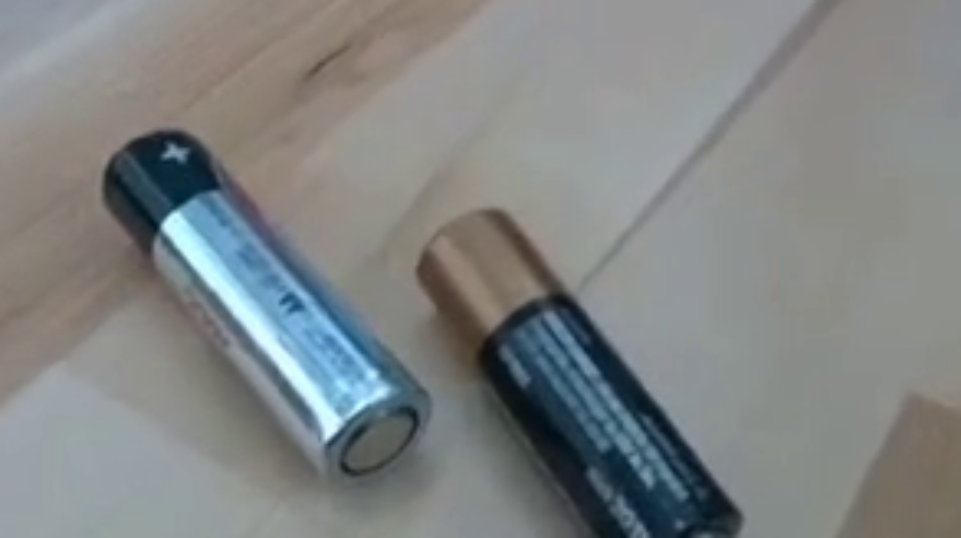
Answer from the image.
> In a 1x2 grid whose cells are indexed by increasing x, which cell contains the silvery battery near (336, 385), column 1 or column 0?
column 0
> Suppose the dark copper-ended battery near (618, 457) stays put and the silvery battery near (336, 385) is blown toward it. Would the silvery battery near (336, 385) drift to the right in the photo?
yes
